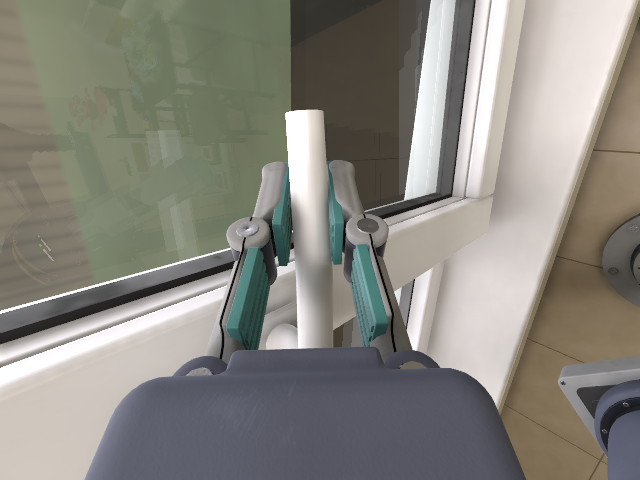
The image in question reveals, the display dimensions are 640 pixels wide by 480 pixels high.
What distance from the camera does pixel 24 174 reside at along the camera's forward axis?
1.314 metres

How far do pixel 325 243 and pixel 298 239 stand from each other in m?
0.011

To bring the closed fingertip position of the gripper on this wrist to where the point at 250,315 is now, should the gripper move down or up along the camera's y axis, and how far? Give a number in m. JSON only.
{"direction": "down", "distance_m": 0.040}

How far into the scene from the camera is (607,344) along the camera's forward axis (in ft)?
3.613

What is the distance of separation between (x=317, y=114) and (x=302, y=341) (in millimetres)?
99

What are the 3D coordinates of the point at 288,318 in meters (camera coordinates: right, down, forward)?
(-0.019, 0.047, 0.175)

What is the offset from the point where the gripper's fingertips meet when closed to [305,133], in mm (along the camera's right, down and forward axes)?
(0, -22, -25)

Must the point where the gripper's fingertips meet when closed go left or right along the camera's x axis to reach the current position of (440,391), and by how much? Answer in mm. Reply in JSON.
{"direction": "right", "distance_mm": 26}

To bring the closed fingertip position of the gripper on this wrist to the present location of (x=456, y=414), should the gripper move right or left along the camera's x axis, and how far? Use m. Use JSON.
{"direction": "right", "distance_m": 0.028}

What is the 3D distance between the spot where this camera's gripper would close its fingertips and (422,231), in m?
0.193

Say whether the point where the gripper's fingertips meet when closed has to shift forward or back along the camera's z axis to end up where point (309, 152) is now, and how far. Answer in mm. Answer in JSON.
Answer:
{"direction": "back", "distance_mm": 24}

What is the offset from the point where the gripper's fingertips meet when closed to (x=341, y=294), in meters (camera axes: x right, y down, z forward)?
(0.021, 0.059, 0.088)

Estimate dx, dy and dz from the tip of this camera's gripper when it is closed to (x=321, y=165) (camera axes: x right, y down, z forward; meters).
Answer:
(0.005, -0.011, -0.020)

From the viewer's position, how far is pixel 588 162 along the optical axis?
3.348ft

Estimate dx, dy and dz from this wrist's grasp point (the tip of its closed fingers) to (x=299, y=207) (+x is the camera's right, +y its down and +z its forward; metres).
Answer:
(-0.003, 0.005, -0.017)

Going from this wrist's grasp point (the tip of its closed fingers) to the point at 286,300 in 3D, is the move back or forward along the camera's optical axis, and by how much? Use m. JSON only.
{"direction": "forward", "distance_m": 0.050}

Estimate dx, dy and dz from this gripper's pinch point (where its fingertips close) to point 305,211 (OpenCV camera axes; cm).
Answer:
(-0.1, 0.6, -1.7)

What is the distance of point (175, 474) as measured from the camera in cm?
4.4

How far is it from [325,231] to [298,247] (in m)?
0.013

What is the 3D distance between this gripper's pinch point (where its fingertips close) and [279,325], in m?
0.077
